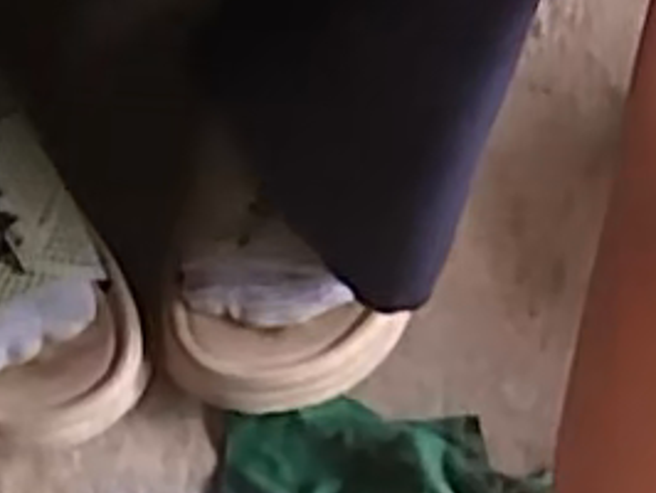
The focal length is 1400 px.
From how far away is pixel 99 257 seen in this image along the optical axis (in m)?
0.564

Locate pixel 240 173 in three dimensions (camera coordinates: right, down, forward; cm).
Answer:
(-3.5, -2.9, 55.2)

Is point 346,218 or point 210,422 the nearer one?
point 346,218

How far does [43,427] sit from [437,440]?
6.24 inches

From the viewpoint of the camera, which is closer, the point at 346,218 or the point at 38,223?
the point at 346,218

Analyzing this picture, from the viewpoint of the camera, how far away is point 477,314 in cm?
60.9

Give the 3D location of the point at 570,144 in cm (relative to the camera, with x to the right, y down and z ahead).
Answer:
(11.0, -4.6, 64.0)

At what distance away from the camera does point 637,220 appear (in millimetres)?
289

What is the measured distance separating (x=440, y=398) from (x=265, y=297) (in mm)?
91

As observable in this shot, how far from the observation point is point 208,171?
0.566 metres

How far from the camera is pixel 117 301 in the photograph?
1.849 feet

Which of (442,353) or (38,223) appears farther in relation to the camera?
(442,353)

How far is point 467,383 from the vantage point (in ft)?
1.962

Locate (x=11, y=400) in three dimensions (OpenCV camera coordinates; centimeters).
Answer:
(-12.5, 6.1, 54.5)

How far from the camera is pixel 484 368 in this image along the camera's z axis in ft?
1.971

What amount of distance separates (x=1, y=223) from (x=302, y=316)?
0.412 ft

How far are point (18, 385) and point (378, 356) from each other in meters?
0.146

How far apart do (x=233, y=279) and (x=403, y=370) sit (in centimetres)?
8.9

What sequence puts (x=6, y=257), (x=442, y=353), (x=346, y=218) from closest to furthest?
(x=346, y=218), (x=6, y=257), (x=442, y=353)

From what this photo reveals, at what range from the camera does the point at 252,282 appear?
559mm

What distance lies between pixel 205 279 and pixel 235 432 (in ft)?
0.217

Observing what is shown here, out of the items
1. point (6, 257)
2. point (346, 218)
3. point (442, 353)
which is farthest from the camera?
point (442, 353)

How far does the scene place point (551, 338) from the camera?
0.608 metres
